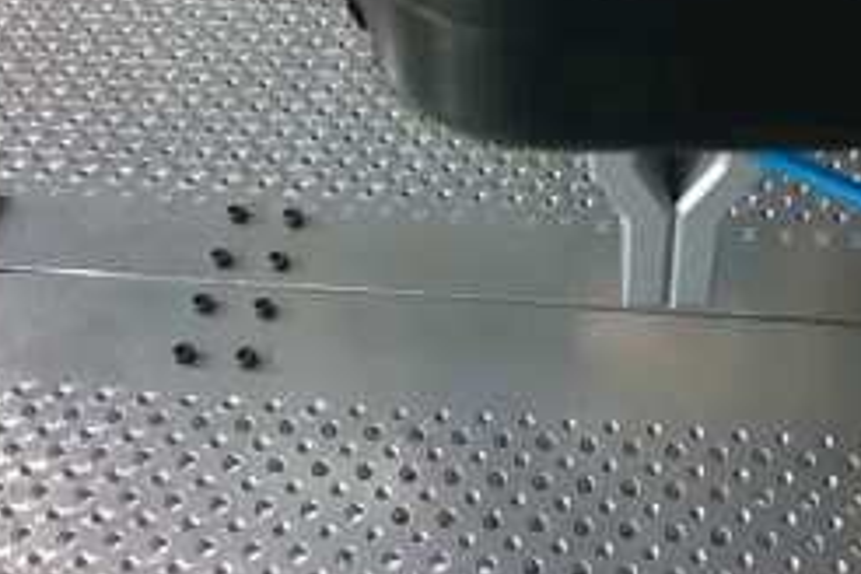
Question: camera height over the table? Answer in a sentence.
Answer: The camera is at 43.9 centimeters.

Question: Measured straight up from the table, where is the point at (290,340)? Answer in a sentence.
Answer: It's 0.0 centimeters up.

